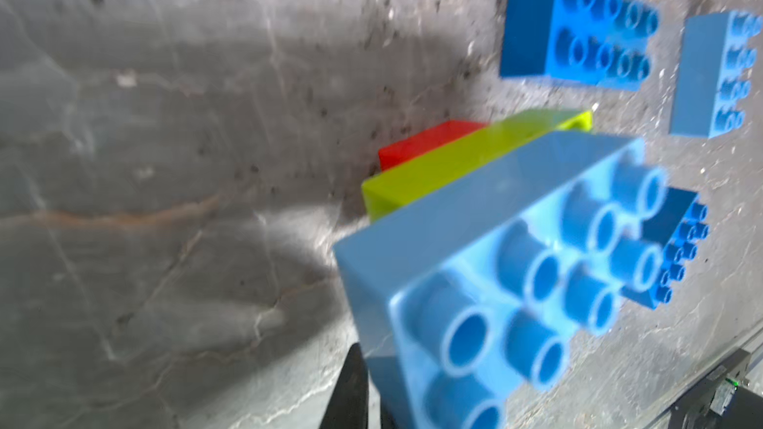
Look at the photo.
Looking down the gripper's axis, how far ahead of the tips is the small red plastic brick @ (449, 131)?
About 3.7 centimeters
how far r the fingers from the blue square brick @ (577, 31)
About 11.9 centimeters
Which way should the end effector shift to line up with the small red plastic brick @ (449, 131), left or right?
Right
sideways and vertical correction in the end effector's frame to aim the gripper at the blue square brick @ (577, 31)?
Right by 6.8 centimeters, then up by 7.9 centimeters
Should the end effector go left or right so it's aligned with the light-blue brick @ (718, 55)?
Right
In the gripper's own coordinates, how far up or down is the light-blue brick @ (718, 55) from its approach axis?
Up by 6.2 centimeters
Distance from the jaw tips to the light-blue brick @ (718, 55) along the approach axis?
About 12.6 centimeters
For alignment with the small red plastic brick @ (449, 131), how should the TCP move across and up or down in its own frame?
Right by 2.4 centimeters, then up by 5.3 centimeters
